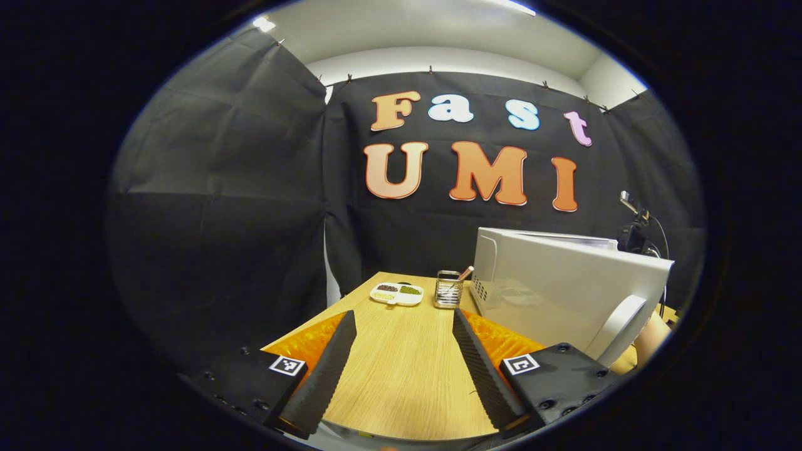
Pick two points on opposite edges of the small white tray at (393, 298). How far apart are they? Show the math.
Actual size ≈ 14.9 cm
Opposite edges: (370, 292), (422, 296)
Size in the image = √((422 - 370)² + (296 - 292)²) = 52 px
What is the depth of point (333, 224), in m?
1.036
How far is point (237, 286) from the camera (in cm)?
49.3
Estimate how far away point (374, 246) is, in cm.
99.6
